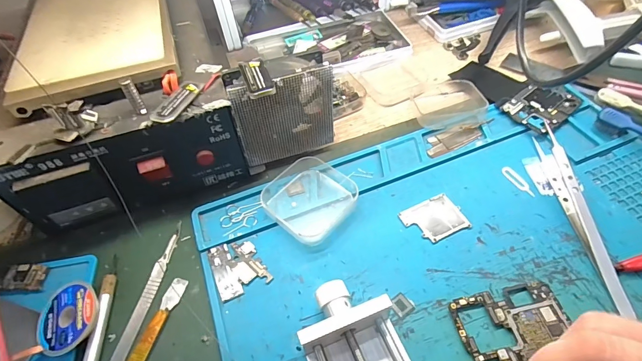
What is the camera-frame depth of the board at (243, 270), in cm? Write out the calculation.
Edges: (219, 295), (273, 276)
Actual size across the line of sight ≈ 4.2 cm
Apparent size = sqrt((273 - 219)^2 + (295 - 276)^2) = 57 px
Focal length ≈ 360 px
Distance = focal length * actual size / apparent size = 360 * 4.2 / 57 = 26.5 cm
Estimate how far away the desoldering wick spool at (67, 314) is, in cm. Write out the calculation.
Edges: (90, 284), (46, 356)
Actual size across the line of sight ≈ 5.6 cm
Apparent size = sqrt((90 - 46)^2 + (356 - 284)^2) = 84 px
Distance = focal length * actual size / apparent size = 360 * 5.6 / 84 = 24.0 cm
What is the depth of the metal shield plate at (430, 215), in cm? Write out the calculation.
Edges: (398, 214), (471, 226)
Actual size across the line of sight ≈ 5.7 cm
Apparent size = sqrt((471 - 398)^2 + (226 - 214)^2) = 74 px
Distance = focal length * actual size / apparent size = 360 * 5.7 / 74 = 27.7 cm
